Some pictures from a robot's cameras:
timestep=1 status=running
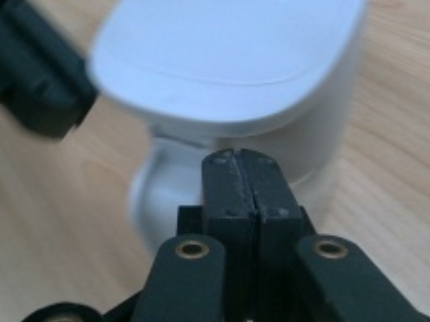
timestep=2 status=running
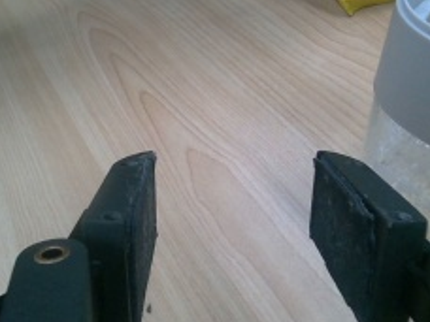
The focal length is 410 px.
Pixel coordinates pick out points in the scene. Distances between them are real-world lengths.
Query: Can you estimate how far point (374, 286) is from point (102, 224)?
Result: 5.1 cm.
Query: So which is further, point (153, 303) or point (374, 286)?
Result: Point (153, 303).
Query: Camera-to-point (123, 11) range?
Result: 31.6 cm.
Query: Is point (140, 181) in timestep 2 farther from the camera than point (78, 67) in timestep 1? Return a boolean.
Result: False
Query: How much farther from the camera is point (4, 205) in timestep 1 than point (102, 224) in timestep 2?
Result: 16.4 cm.
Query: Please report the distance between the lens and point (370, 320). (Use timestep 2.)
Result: 7.8 cm.
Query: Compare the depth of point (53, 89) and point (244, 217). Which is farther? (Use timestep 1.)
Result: Point (53, 89).
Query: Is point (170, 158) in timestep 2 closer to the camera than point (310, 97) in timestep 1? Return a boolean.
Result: False
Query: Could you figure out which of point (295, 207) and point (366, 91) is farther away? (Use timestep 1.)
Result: Point (366, 91).
